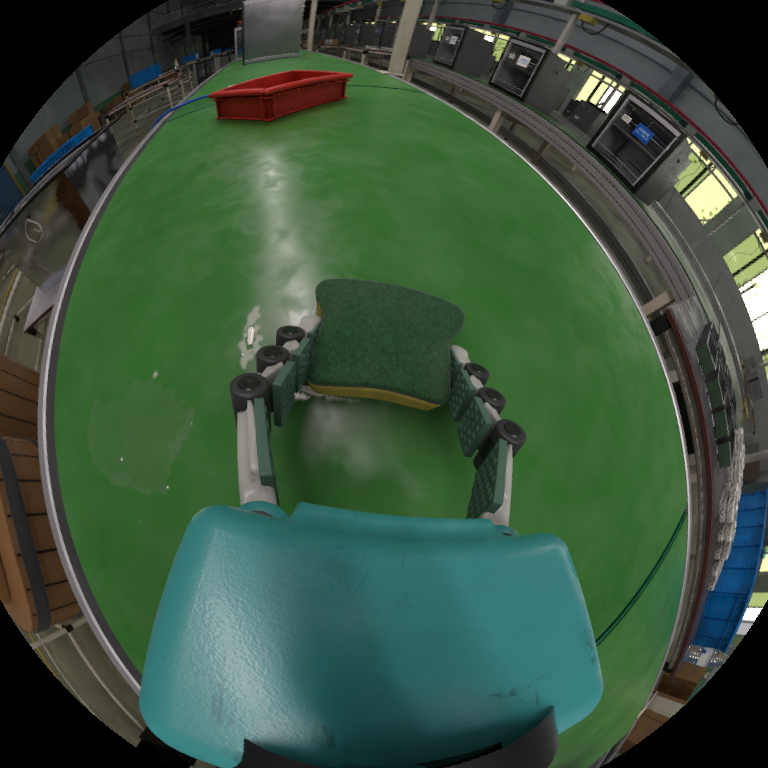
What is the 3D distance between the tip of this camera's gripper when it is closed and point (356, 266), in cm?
9.0

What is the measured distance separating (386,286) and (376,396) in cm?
6.6

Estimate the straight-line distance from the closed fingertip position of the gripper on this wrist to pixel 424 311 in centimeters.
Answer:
3.7

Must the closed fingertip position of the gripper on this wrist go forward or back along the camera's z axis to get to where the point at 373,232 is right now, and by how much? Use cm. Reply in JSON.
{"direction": "forward", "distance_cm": 5.6}

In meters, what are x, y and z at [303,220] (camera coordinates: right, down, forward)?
(-0.072, -0.146, 0.198)

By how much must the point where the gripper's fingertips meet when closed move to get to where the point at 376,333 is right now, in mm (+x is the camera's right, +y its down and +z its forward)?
(-4, -12, -8)

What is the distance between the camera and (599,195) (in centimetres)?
246.9

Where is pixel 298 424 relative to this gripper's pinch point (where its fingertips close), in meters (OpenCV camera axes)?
(-0.051, 0.039, 0.003)

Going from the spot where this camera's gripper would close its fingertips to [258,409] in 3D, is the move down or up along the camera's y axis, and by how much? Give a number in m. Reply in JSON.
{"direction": "down", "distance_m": 0.023}

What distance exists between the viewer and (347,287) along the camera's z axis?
147mm

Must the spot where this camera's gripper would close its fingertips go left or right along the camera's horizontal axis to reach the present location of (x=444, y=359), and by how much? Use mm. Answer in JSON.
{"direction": "right", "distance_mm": 34}

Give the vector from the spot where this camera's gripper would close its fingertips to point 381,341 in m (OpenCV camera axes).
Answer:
(-0.001, -0.008, -0.009)

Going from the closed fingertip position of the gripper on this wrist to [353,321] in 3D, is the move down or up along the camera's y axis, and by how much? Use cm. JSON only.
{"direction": "up", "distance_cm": 1.9}

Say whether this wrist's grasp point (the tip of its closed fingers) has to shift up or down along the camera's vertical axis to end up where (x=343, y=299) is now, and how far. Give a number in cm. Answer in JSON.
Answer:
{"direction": "up", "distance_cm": 3.3}

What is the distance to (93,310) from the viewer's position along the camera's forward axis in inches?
5.44

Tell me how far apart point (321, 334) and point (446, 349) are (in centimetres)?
7.0

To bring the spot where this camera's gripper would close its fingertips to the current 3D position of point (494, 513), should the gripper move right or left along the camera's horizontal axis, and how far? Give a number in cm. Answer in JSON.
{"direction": "right", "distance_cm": 3.5}

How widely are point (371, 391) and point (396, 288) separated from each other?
0.063m

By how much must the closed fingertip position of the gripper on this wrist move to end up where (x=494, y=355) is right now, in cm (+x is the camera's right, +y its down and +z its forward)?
(8.5, -0.7, 4.1)

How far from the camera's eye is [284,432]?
5.88 inches
